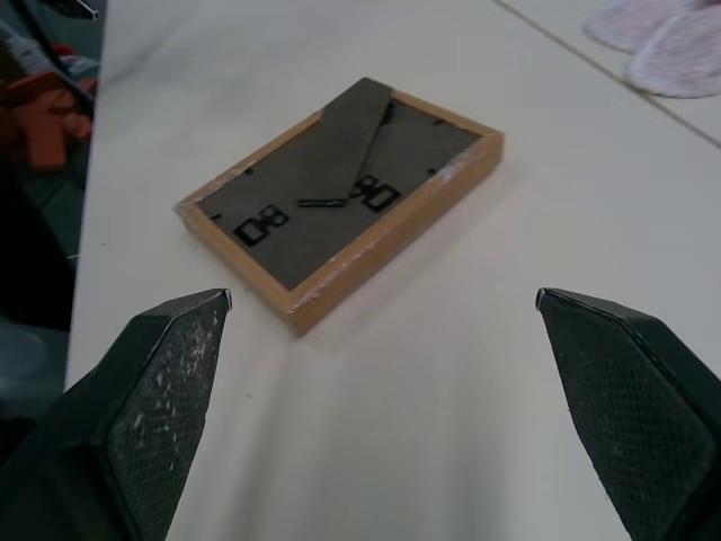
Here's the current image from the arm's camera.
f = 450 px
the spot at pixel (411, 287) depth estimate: 9.1 inches
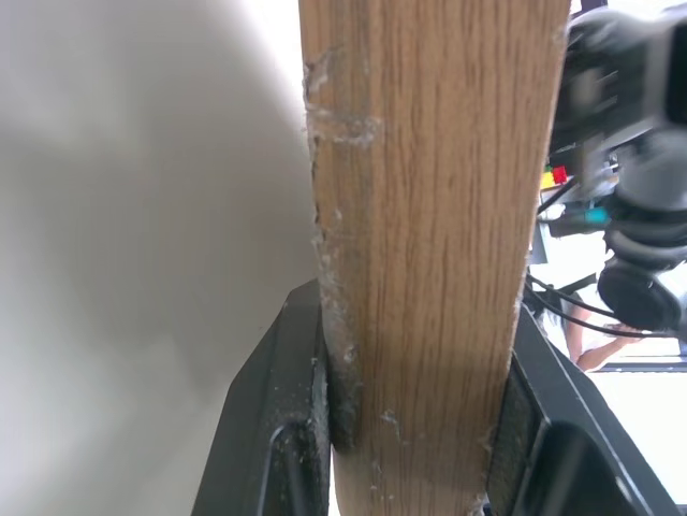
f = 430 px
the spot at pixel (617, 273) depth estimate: 13.1 inches
